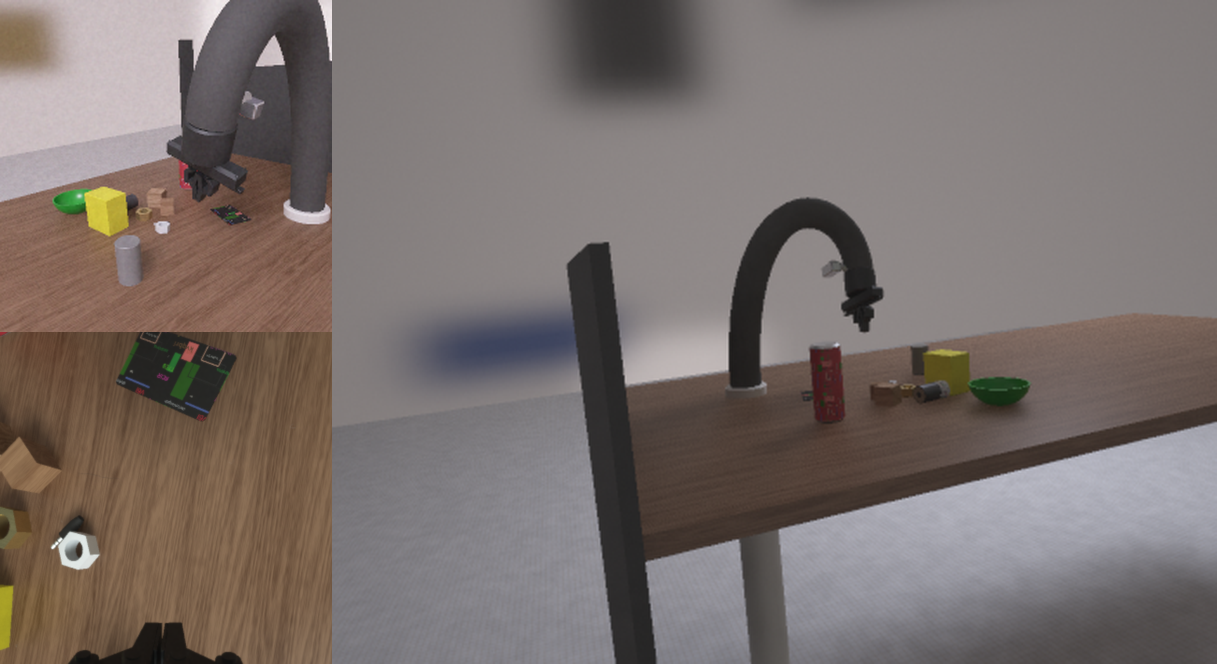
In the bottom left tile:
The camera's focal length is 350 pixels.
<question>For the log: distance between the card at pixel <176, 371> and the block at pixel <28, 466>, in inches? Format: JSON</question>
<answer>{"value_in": 5.3}</answer>
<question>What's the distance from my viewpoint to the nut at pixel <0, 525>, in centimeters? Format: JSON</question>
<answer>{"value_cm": 30.6}</answer>
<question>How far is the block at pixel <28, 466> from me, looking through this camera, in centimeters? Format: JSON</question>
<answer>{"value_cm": 27.3}</answer>
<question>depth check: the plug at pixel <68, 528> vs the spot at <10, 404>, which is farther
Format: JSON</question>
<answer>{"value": "spot at <10, 404>"}</answer>
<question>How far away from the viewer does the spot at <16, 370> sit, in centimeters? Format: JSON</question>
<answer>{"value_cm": 33.1}</answer>
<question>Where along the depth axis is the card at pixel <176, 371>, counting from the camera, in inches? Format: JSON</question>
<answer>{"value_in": 10.5}</answer>
